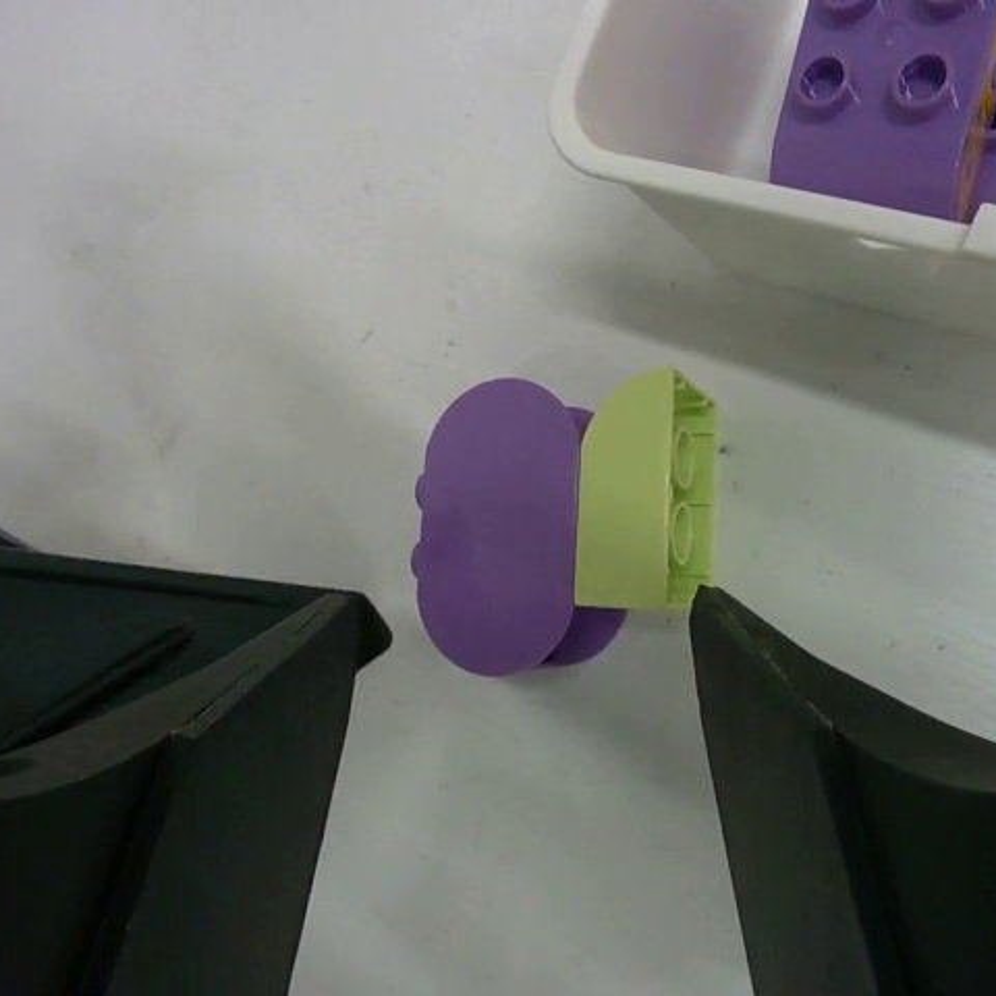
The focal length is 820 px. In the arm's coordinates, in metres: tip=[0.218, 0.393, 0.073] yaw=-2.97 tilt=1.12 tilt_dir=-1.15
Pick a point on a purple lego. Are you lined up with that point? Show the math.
Purple lego: at (499, 486)
Spot straight below the gripper: (560, 613)
Offset right in the image ≈ -0.013 m
Offset up in the image ≈ 0.027 m
Image right, in the arm's axes = (cos(yaw), sin(yaw)) = (cos(-2.97), sin(-2.97)) = (-0.985, -0.171)
Image up, in the arm's axes = (-sin(yaw), cos(yaw)) = (0.171, -0.985)
Move = offset right * image right + offset up * image up = -0.013 * (-0.985, -0.171) + 0.027 * (0.171, -0.985) = (0.017, -0.024) m
New position = tip + move = (0.218, 0.393) + (0.017, -0.024) = (0.235, 0.369) m
Length of the move = sqrt(0.017^2 + (-0.024)^2) = 0.029 m
Lined up (within 0.02 m)? 0.029 >= 0.02, so no
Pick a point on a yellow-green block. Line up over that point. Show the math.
Yellow-green block: at (652, 440)
Spot straight below the gripper: (560, 613)
Offset right in the image ≈ 0.021 m
Offset up in the image ≈ 0.032 m
Image right, in the arm's axes = (cos(yaw), sin(yaw)) = (cos(-2.97), sin(-2.97)) = (-0.985, -0.171)
Image up, in the arm's axes = (-sin(yaw), cos(yaw)) = (0.171, -0.985)
Move = offset right * image right + offset up * image up = 0.021 * (-0.985, -0.171) + 0.032 * (0.171, -0.985) = (-0.015, -0.035) m
New position = tip + move = (0.218, 0.393) + (-0.015, -0.035) = (0.203, 0.358) m
Length of the move = sqrt((-0.015)^2 + (-0.035)^2) = 0.038 m
Already lined up (within 0.02 m)? 0.038 >= 0.02, so no
